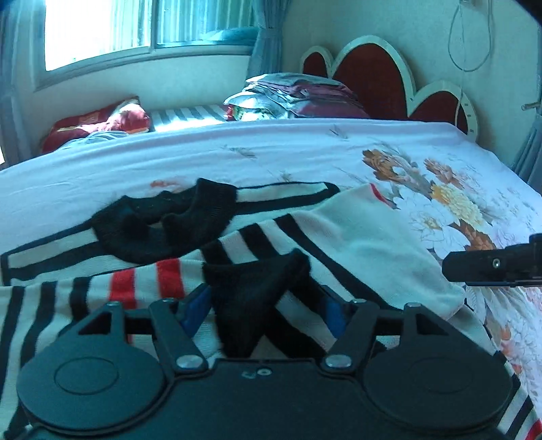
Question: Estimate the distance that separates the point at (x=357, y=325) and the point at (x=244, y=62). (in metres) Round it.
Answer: ~1.98 m

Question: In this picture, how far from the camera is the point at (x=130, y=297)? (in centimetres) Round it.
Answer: Maybe 15 cm.

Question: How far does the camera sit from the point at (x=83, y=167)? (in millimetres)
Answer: Approximately 304 mm.

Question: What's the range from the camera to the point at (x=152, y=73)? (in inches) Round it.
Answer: It's 53 in away.

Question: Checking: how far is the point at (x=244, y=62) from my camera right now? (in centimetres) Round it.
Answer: Roughly 158 cm.

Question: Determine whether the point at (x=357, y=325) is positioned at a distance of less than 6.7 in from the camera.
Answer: Yes

